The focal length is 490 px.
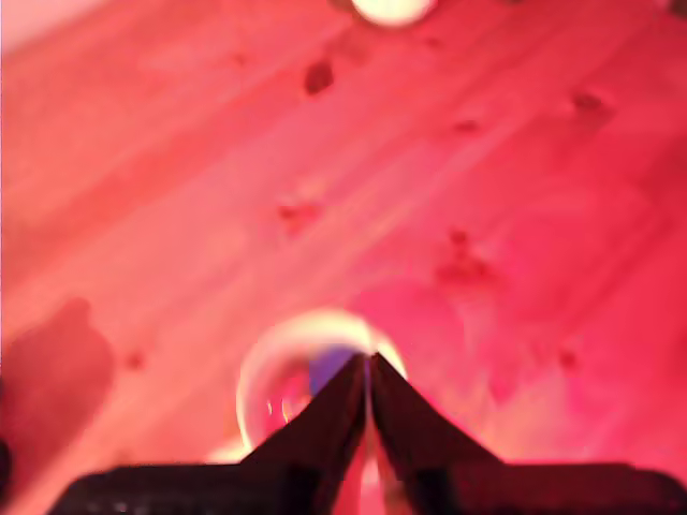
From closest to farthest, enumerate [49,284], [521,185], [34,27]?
[49,284] → [521,185] → [34,27]

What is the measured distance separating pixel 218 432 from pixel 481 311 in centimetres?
18.9

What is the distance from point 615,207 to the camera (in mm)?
374

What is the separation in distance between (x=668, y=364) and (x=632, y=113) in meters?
0.218

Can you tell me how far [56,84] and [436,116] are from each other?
1.091 feet

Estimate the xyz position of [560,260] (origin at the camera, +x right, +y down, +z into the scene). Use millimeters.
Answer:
(158, 2, 354)

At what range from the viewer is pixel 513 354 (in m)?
0.323

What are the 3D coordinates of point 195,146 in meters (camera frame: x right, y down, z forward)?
(-0.120, -0.092, 0.401)

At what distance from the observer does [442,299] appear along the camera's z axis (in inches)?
13.38

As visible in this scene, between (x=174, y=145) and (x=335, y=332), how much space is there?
0.239 meters

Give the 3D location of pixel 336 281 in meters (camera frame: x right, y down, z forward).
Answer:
(-0.004, 0.017, 0.346)

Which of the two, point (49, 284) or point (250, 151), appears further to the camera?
point (250, 151)

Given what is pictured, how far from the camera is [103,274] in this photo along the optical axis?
1.145 ft

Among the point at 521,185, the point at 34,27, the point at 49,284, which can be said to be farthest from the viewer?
the point at 34,27

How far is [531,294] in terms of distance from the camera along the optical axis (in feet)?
1.121

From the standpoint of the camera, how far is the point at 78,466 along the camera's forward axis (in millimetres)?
292

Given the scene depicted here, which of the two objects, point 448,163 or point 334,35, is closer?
point 448,163

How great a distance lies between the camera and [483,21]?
0.467 metres

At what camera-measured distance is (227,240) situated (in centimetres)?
36.2

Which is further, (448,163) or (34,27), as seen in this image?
(34,27)

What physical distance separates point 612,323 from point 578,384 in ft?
0.171

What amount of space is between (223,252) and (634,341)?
0.289 meters

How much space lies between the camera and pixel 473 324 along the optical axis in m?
0.332
